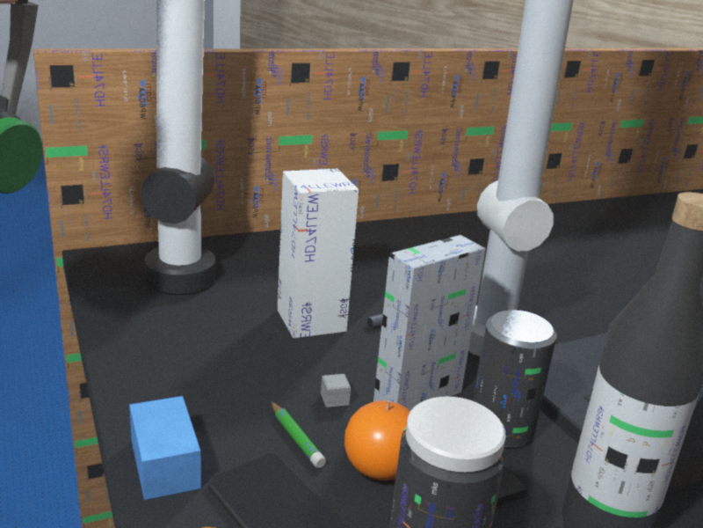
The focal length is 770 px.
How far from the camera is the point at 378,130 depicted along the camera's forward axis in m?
1.182

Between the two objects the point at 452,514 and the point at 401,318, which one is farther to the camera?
the point at 401,318

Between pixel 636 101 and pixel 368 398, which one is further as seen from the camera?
pixel 636 101

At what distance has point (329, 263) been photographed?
879mm

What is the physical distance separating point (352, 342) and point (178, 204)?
0.876 feet

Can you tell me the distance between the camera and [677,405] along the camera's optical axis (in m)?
0.579

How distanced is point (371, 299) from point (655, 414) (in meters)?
0.477

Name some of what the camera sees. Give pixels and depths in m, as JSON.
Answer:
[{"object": "cube", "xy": [335, 390], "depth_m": 0.783}, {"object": "jar", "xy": [448, 465], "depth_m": 0.525}, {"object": "marker", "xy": [299, 436], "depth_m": 0.730}, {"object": "box", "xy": [316, 251], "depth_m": 0.866}]

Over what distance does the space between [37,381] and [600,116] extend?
61.87 inches

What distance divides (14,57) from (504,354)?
50.6 cm

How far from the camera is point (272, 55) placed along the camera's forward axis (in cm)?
106.6

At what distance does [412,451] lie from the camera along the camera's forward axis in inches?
21.45

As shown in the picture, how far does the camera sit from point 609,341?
59.8cm

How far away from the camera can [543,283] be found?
1089 millimetres

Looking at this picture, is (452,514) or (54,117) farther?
(54,117)

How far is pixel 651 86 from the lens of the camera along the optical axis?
1.359m

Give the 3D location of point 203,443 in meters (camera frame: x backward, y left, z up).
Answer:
(-0.727, 0.140, -0.169)

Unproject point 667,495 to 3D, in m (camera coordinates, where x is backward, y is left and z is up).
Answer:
(-0.711, -0.292, -0.214)
